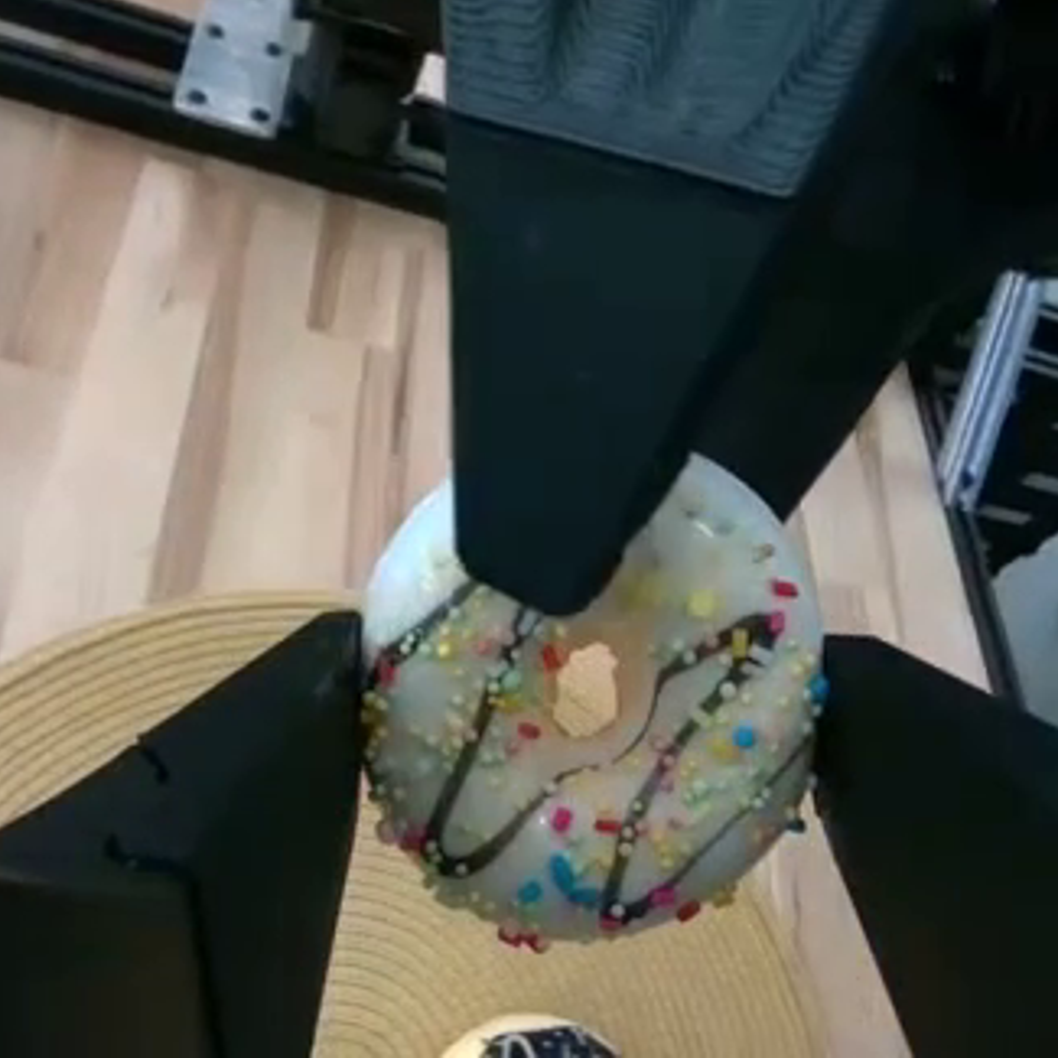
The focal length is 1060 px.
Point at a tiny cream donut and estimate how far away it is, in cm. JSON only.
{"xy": [597, 831], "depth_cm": 9.5}
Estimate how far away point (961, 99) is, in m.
0.133
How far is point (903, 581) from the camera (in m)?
0.543
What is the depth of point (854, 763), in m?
0.093
